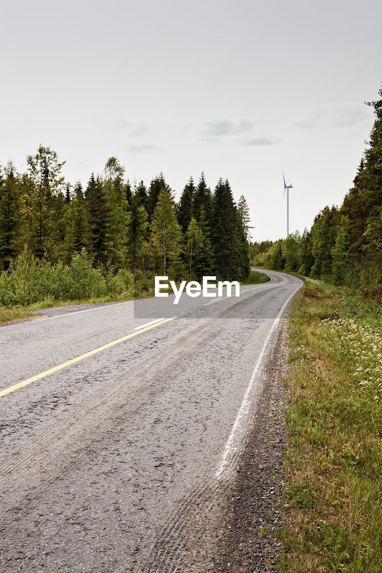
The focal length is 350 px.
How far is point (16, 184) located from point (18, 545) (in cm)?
4116

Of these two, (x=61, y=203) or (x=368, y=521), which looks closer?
(x=368, y=521)

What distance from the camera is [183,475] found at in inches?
124

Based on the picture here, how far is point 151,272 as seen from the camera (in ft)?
116

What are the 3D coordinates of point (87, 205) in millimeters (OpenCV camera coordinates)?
(-10174, -7950, 33938)

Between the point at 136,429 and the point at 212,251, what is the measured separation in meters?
43.5

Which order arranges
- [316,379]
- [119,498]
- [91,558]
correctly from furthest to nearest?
[316,379]
[119,498]
[91,558]

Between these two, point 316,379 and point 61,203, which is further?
point 61,203

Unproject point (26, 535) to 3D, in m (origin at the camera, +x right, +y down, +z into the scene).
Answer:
(-1.14, 1.73, 2.39)

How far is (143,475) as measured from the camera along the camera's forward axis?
3.12 meters

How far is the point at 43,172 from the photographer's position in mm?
34312

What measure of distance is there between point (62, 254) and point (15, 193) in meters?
12.7

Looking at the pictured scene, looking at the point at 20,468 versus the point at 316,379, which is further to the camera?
the point at 316,379

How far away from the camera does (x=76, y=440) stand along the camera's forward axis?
3.67 m

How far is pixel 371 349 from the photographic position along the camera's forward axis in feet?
24.3

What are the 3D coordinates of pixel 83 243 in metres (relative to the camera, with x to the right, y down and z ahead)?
(-11.88, -4.76, 37.97)

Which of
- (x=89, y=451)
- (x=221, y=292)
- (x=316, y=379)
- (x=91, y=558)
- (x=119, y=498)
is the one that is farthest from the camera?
(x=221, y=292)

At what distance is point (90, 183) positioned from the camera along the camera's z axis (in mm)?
36844

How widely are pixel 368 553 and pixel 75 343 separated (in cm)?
654

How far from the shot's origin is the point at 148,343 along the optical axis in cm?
784

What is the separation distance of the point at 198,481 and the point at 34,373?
363cm

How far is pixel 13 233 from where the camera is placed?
31.8m

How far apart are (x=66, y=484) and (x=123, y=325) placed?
6904mm
